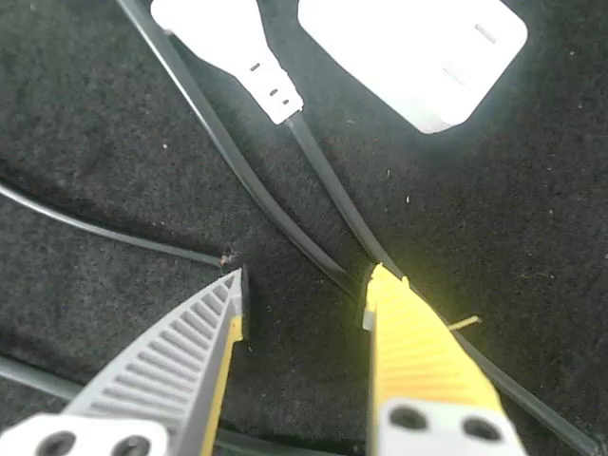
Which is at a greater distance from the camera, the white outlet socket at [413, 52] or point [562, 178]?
point [562, 178]
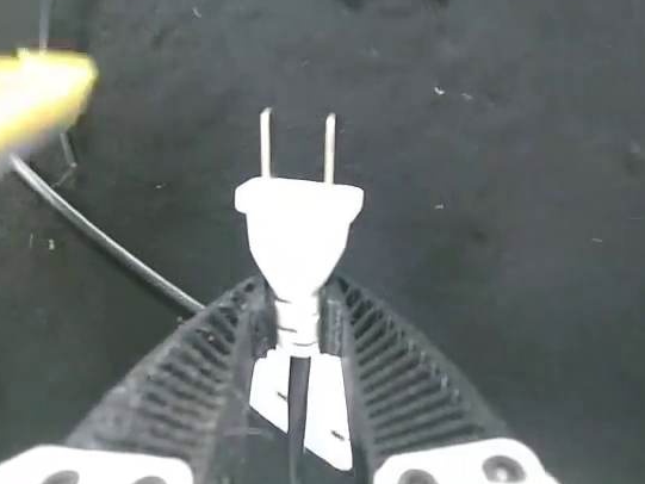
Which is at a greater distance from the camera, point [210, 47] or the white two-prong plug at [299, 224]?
point [210, 47]
